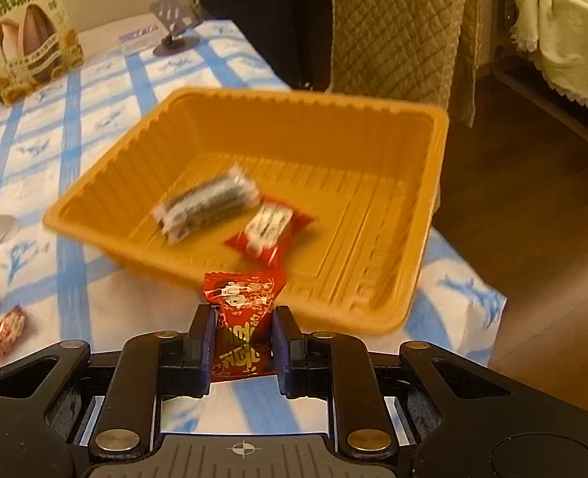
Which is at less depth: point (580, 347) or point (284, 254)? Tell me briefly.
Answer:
Point (284, 254) is nearer.
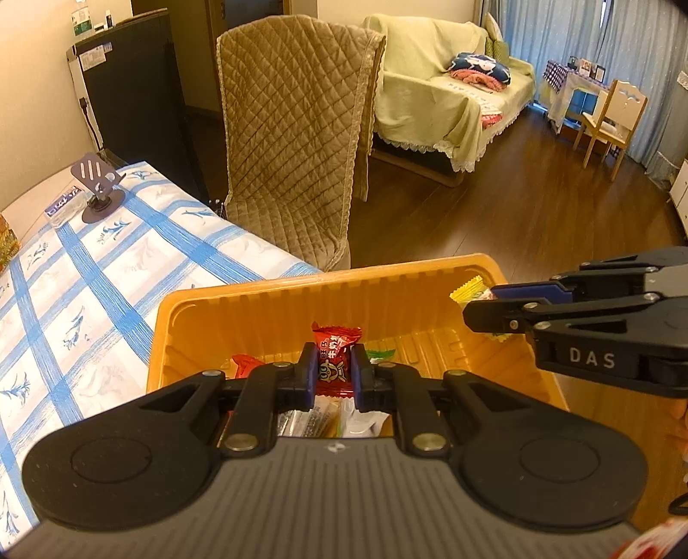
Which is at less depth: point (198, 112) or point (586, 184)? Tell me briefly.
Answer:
Point (586, 184) is nearer.
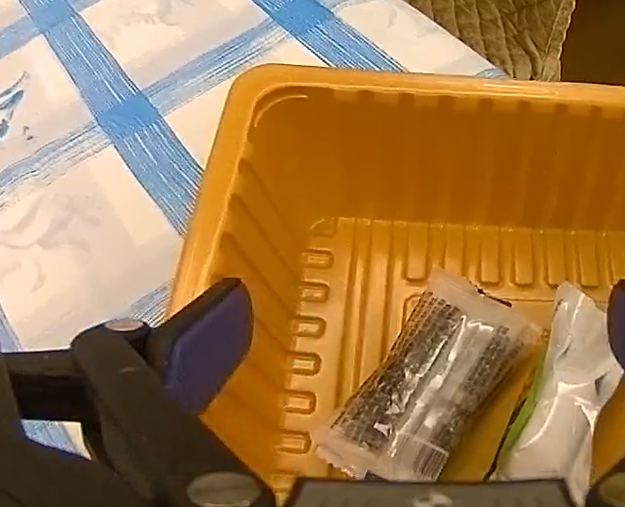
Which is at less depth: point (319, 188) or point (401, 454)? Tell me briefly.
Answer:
Point (401, 454) is nearer.
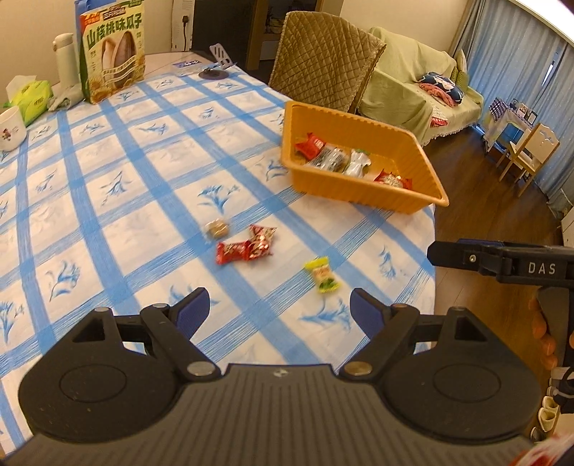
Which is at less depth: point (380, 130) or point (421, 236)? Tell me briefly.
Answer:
Point (421, 236) is nearer.
